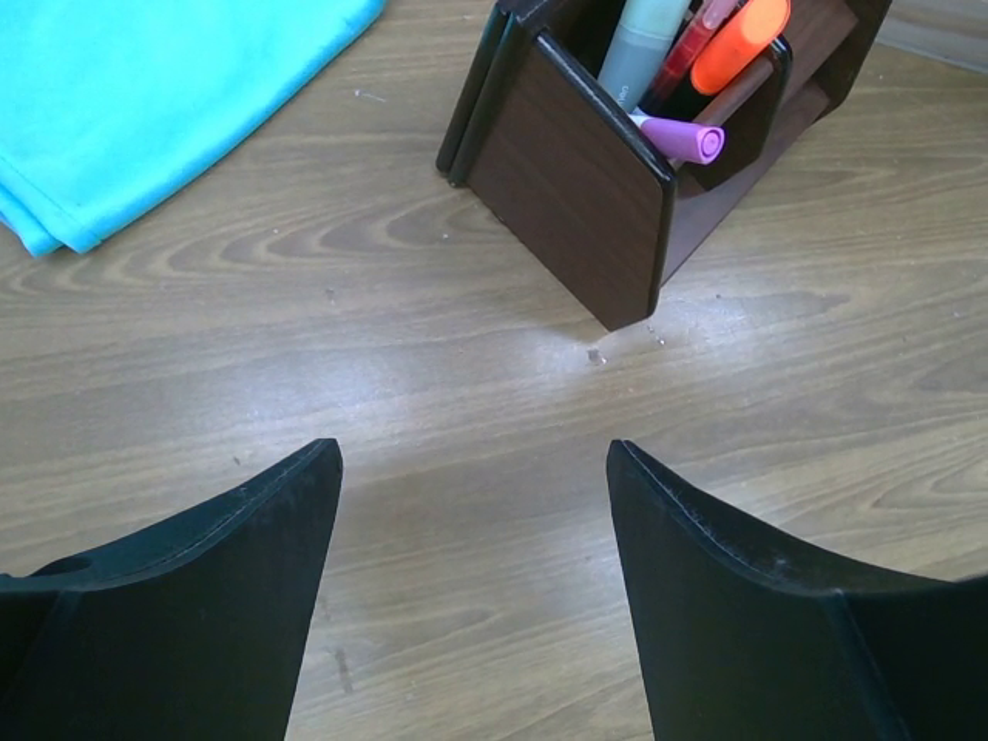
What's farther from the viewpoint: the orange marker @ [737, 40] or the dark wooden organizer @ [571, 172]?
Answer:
dark wooden organizer
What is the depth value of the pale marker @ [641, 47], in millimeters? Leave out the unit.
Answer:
236
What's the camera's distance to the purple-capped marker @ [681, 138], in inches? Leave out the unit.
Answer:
8.2
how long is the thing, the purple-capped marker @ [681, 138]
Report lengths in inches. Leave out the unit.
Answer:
1.2
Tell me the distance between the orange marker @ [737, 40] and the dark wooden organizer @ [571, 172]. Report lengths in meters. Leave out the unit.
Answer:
0.076
